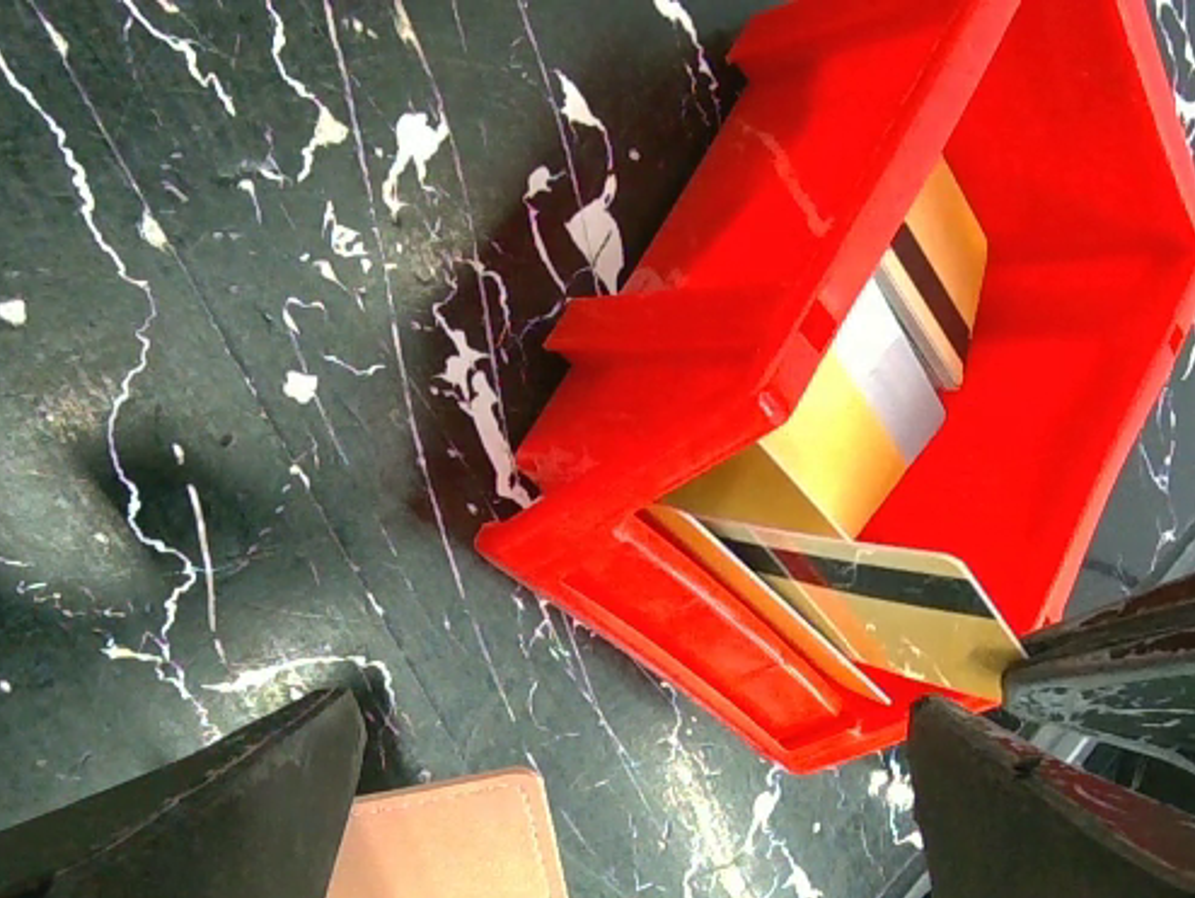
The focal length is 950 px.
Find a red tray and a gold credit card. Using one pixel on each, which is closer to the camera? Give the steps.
Red tray: at (1038, 95), depth ≈ 23.2 cm
Gold credit card: at (905, 611), depth ≈ 17.7 cm
Comparison: 17.7 < 23.2
Closer to the camera: gold credit card
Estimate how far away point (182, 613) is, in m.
0.179
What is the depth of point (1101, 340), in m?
0.255
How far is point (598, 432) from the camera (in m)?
0.190
